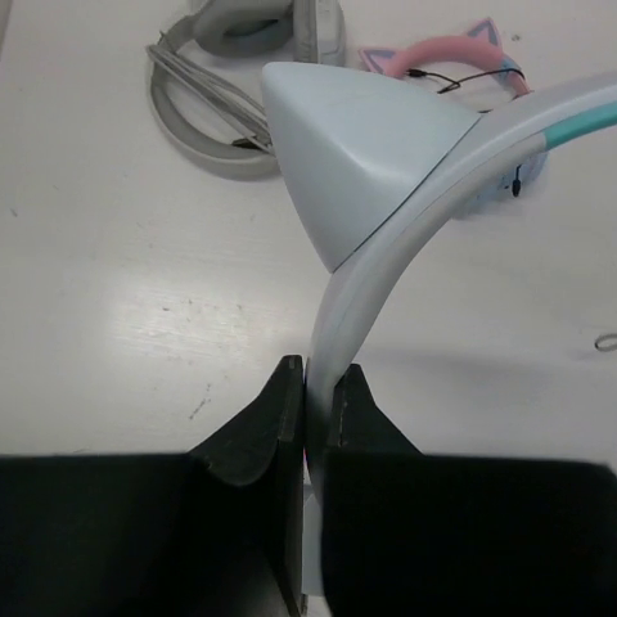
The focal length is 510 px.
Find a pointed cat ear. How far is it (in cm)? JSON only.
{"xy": [377, 58], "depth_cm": 55.7}
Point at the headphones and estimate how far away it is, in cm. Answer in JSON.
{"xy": [232, 28], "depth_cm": 51.3}
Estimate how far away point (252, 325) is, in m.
0.531
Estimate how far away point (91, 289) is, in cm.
51.3
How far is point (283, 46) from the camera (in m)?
0.567
